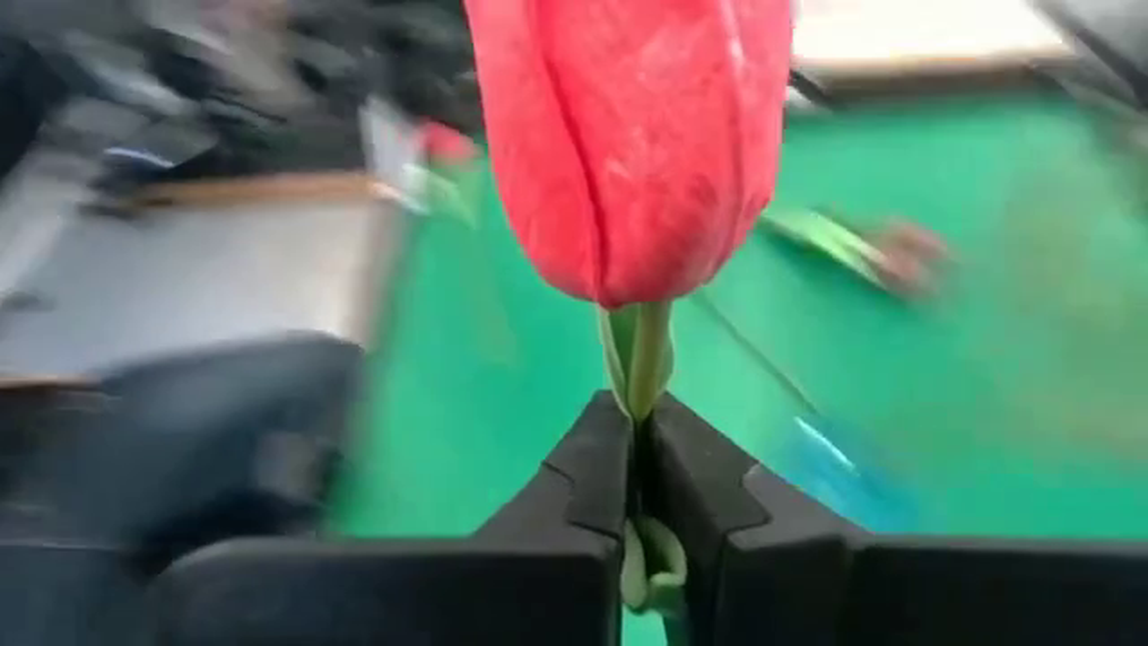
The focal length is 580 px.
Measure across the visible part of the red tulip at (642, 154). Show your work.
Real span ~ 4.3 cm
Opposite edges: (492, 154), (777, 154)
Apparent span = 777 - 492 = 285 px
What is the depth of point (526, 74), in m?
0.078
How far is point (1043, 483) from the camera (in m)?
0.395
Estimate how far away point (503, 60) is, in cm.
8.1
